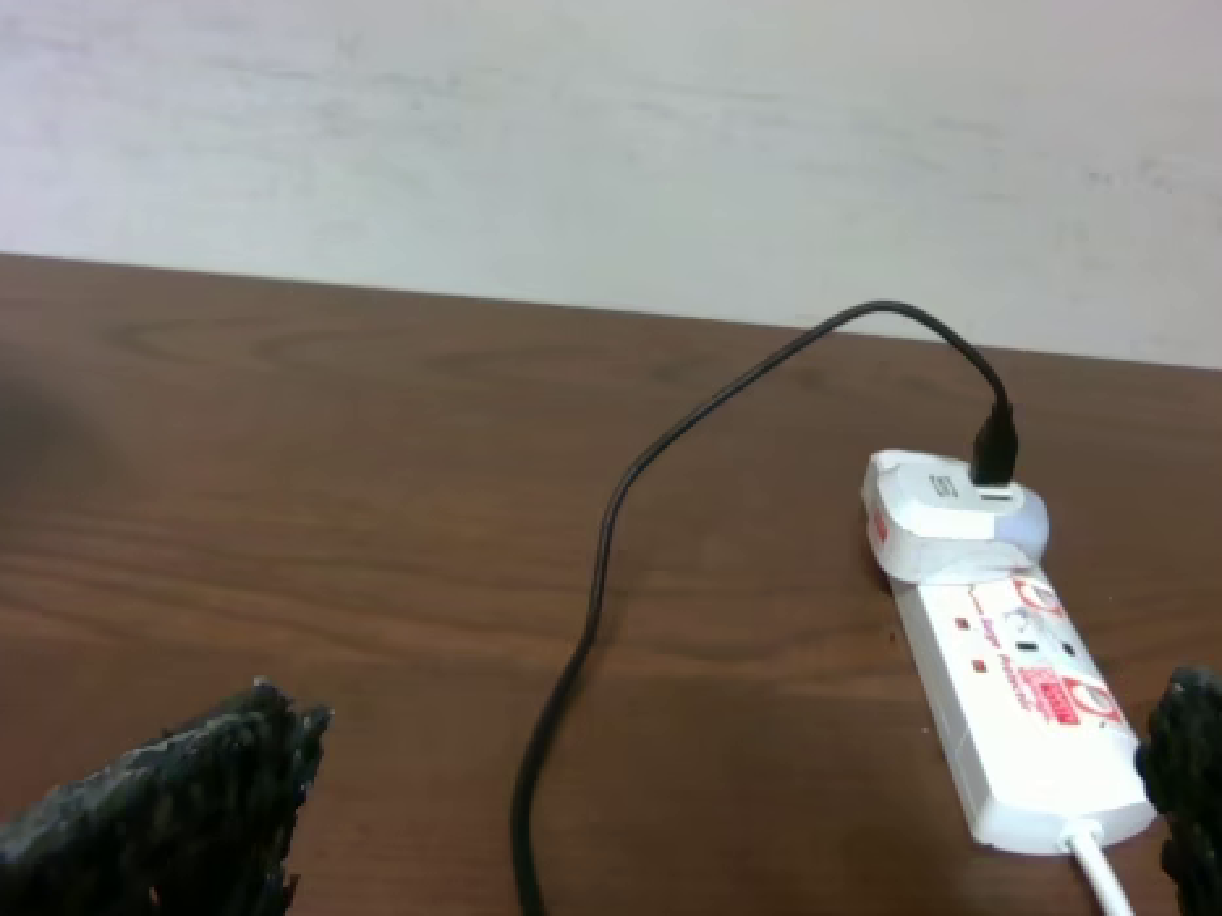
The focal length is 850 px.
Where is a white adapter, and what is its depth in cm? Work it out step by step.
Position in the image: (1034, 728)
Opposite edges: (940, 460), (1079, 857)
Apparent size = sqrt((1079 - 940)^2 + (857 - 460)^2) = 421 px
Actual size: about 15.5 cm
Distance = focal length * actual size / apparent size = 850 * 15.5 / 421 = 31.3 cm
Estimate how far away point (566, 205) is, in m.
0.572
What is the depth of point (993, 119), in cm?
54.2
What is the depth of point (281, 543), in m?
0.367
